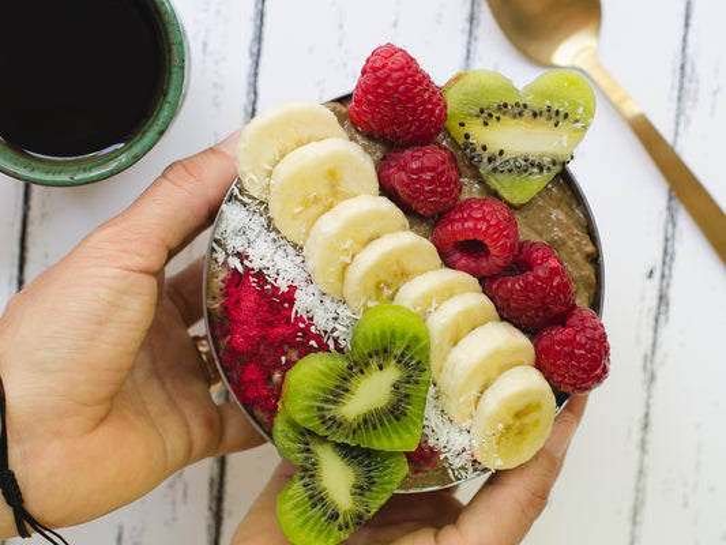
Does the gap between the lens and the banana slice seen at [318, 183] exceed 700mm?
Nope
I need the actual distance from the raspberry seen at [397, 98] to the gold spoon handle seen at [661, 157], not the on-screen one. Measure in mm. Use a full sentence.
As the crow flies, the raspberry seen at [397, 98] to the gold spoon handle seen at [661, 157] is 117mm.
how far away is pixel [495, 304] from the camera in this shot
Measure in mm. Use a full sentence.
The camera is separated from pixel [495, 304] by 297mm.
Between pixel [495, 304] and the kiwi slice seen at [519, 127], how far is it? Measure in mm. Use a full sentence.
Between the kiwi slice seen at [519, 127] and pixel [495, 304], the distance is 52mm.
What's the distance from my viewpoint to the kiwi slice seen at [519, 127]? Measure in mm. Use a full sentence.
From the lens, the kiwi slice seen at [519, 127] is about 304mm away.
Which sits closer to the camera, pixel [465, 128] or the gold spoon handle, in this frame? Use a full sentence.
Between pixel [465, 128] and the gold spoon handle, the one closer to the camera is pixel [465, 128].
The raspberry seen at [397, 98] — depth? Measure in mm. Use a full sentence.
Relative to the camera, the raspberry seen at [397, 98] sits at a depth of 285mm.
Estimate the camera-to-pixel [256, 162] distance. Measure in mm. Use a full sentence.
From the viewpoint of this photo, pixel [256, 162] is 294mm away.
